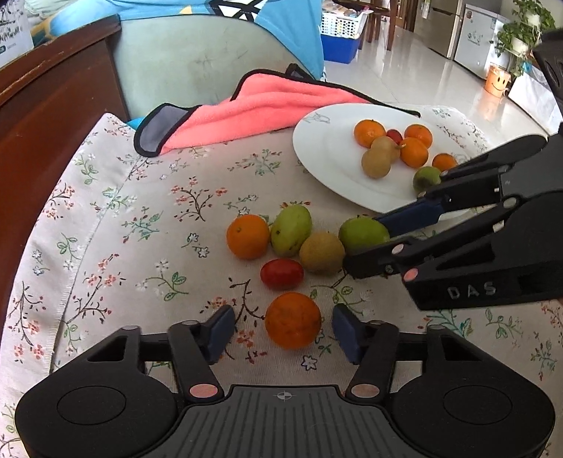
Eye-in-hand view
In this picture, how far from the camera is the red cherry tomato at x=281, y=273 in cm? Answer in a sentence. The red cherry tomato at x=281, y=273 lies at roughly 16.9 centimeters from the camera.
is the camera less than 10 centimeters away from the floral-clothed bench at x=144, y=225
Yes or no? no
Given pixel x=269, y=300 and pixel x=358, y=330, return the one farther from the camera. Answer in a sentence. When pixel x=269, y=300 and pixel x=358, y=330 are compared by camera distance, the farther is pixel x=269, y=300.
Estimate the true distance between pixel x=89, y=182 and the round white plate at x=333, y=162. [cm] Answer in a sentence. The segment joining pixel x=89, y=182 and the round white plate at x=333, y=162 has a length of 24.5 centimeters.
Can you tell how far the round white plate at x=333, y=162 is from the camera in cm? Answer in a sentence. The estimated depth of the round white plate at x=333, y=162 from the camera is 25.3 centimeters.
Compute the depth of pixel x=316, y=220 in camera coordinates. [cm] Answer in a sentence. Seen from the camera, pixel x=316, y=220 lies at a depth of 21.5 centimeters.
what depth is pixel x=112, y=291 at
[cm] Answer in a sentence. Pixel x=112, y=291 appears at a camera distance of 17.4 centimeters.
